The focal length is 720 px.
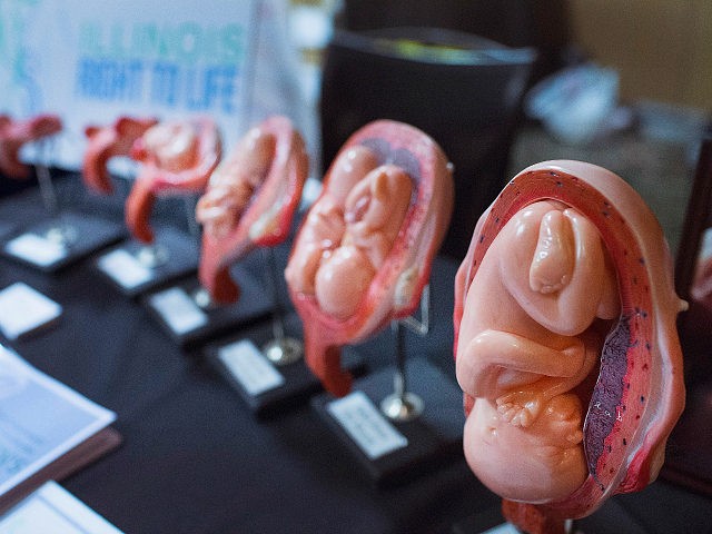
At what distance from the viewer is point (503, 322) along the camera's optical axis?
0.54 meters

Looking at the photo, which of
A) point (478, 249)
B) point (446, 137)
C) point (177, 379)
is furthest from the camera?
point (446, 137)

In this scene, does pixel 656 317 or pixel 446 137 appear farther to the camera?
pixel 446 137

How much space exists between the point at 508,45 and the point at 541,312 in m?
2.49

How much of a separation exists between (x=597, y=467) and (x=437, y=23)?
2539 millimetres

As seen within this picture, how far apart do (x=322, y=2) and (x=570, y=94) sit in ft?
3.72

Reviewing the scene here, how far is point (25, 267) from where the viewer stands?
1405 millimetres

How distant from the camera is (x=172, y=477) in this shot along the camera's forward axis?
2.89 ft

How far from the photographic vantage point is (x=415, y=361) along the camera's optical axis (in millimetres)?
994

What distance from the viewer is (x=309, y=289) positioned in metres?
0.78

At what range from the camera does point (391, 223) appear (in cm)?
72

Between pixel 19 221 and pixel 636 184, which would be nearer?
pixel 19 221

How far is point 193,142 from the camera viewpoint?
3.41 ft

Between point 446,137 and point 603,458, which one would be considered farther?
point 446,137

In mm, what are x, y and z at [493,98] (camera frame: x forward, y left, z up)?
(1383, -264, 324)

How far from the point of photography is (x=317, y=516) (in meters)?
0.81

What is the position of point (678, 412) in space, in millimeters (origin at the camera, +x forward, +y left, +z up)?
(483, -216, -98)

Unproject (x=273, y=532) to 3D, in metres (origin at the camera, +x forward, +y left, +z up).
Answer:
(0.79, 0.09, -0.29)

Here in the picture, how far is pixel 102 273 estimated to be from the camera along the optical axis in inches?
52.8

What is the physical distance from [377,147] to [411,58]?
773mm

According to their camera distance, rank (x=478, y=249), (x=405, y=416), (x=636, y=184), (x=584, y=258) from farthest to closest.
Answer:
1. (x=636, y=184)
2. (x=405, y=416)
3. (x=478, y=249)
4. (x=584, y=258)

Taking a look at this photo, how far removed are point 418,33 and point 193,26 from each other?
1.36 m

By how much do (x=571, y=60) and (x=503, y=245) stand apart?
2729mm
